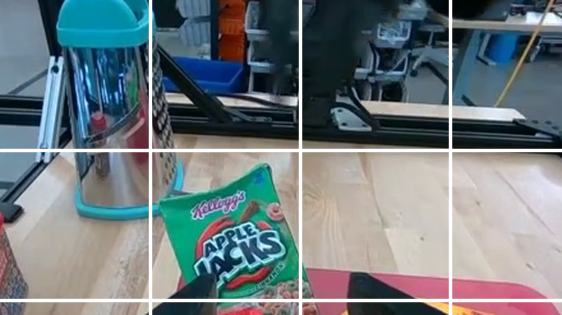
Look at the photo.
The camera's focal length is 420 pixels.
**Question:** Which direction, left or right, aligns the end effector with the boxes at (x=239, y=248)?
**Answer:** left

